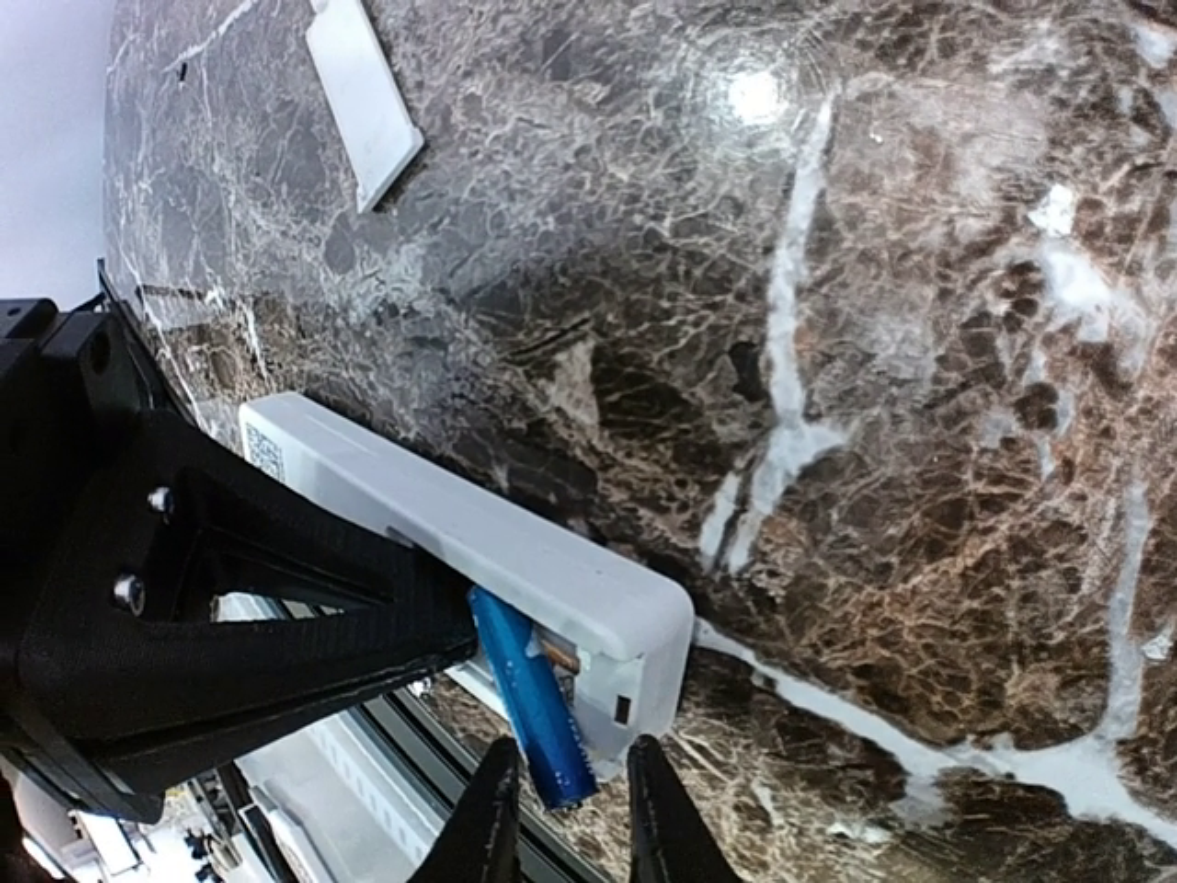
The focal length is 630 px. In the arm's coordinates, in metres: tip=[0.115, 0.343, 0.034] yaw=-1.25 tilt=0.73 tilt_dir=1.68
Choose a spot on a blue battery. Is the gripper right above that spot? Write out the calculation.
Blue battery: pixel (545, 731)
Going straight down, the gripper lands at: (573, 763)
Offset right in the picture ≈ -0.005 m
Offset up in the picture ≈ 0.004 m
Picture right, in the arm's axes = (cos(yaw), sin(yaw)) = (cos(-1.25), sin(-1.25)) = (0.315, -0.949)
Picture up, in the arm's axes = (-sin(yaw), cos(yaw)) = (0.949, 0.315)
Move = offset right × picture right + offset up × picture up = -0.005 × (0.315, -0.949) + 0.004 × (0.949, 0.315) = (0.002, 0.006) m
Goal = tip + move = (0.115, 0.343) + (0.002, 0.006) = (0.117, 0.349) m
Length of the move = √(0.002² + 0.006²) = 0.006 m
Lined up (within 0.02 m)? 0.006 < 0.02, so yes
